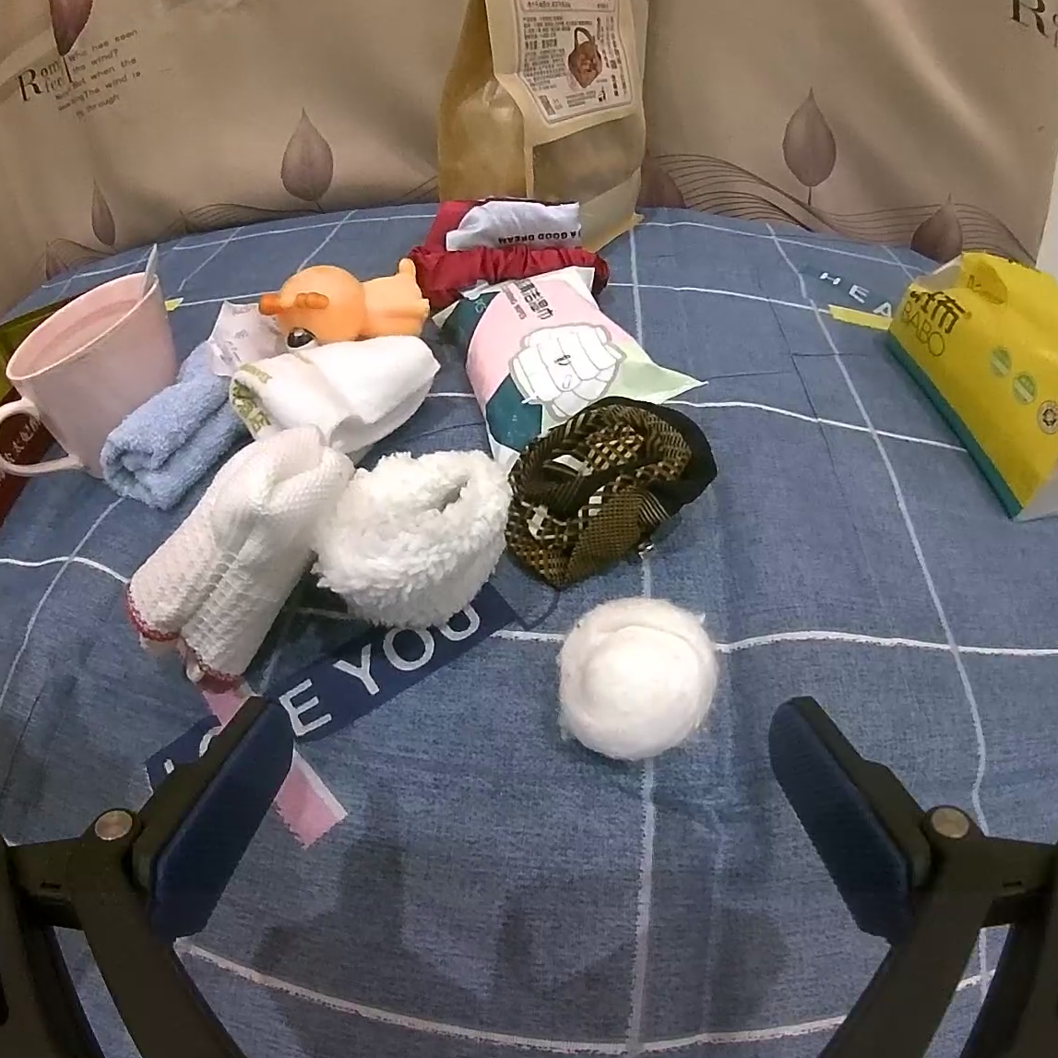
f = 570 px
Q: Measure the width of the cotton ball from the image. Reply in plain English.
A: Approximately 43 millimeters.
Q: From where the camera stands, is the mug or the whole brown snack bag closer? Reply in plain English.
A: The mug, I think.
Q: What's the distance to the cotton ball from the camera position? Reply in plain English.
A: Depth: 139 millimeters.
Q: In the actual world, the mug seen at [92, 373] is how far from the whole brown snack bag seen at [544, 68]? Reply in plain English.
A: About 296 millimeters.
